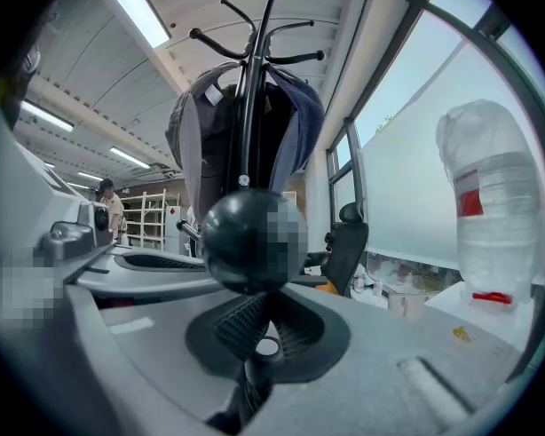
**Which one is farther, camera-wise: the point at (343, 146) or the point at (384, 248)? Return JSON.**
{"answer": "point at (343, 146)"}

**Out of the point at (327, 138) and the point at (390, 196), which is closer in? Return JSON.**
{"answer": "point at (390, 196)"}

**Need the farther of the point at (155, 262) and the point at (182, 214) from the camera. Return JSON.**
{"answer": "point at (182, 214)"}

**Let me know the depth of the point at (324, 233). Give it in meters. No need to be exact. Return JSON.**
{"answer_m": 2.3}

